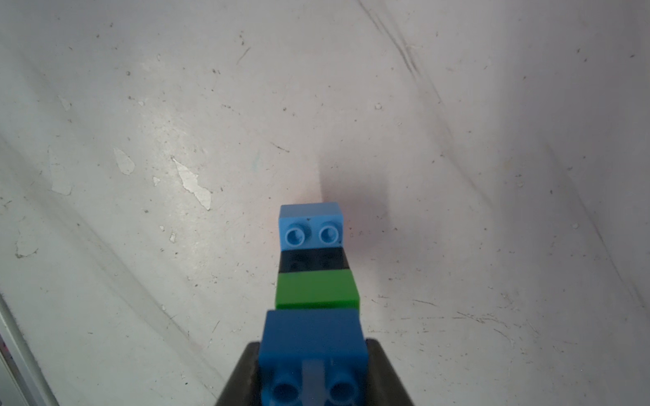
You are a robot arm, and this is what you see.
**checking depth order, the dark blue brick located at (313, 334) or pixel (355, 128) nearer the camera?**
the dark blue brick located at (313, 334)

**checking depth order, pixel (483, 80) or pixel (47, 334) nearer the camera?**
pixel (483, 80)

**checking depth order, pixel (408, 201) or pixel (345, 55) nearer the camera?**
pixel (345, 55)

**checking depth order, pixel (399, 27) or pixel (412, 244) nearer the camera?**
pixel (399, 27)

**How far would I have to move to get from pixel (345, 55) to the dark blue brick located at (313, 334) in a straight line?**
149 millimetres

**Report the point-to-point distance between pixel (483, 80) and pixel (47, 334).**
363 millimetres

